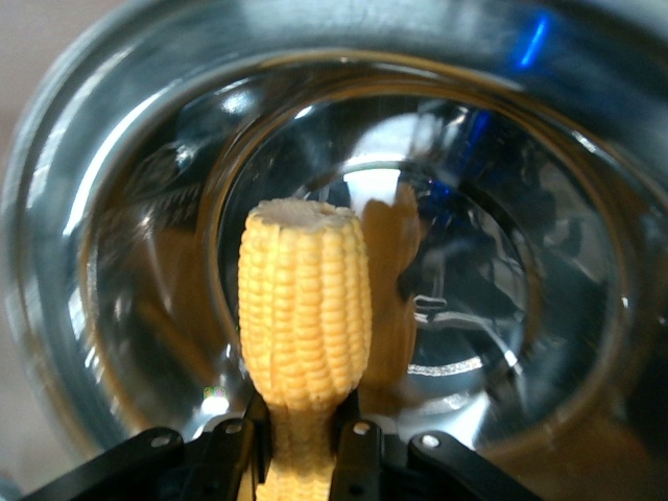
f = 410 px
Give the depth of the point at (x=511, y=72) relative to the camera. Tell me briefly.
Somewhere near 18.6 cm.

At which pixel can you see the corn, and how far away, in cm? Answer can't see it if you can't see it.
(x=303, y=303), 12.0 cm

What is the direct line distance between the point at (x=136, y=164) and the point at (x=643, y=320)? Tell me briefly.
~26.8 cm

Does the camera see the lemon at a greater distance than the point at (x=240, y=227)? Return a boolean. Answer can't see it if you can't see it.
can't see it

